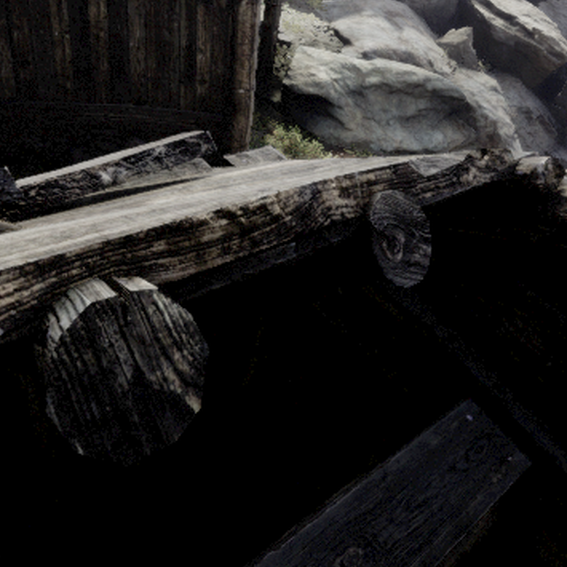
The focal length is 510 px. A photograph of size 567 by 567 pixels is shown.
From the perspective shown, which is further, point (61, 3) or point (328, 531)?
point (61, 3)

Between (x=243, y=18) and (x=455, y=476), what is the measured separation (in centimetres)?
744

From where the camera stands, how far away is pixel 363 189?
144 centimetres

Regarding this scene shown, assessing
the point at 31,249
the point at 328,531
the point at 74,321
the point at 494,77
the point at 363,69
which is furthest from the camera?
the point at 494,77

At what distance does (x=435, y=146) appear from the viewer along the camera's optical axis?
46.6ft

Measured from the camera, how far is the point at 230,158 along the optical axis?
3591mm

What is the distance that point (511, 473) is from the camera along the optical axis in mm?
2162

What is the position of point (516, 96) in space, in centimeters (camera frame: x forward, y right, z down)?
(1728, 857, -688)

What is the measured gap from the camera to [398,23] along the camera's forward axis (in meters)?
16.9

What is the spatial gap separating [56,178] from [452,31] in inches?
777

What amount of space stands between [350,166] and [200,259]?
5.07 feet

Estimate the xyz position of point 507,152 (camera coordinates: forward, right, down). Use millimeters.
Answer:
(1908, 897, -527)

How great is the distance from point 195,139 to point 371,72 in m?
12.1

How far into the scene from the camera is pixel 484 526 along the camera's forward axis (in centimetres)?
251

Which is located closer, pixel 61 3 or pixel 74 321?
pixel 74 321

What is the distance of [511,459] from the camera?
2.21 meters

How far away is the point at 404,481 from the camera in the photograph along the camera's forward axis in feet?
6.71

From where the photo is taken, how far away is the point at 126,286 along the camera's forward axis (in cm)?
96

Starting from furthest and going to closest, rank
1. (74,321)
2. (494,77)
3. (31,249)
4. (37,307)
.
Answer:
(494,77), (31,249), (37,307), (74,321)

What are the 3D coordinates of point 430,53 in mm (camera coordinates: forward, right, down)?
(16057, 4948, -7746)

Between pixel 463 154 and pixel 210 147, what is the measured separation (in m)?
1.76

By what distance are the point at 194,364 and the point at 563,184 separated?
5.61ft
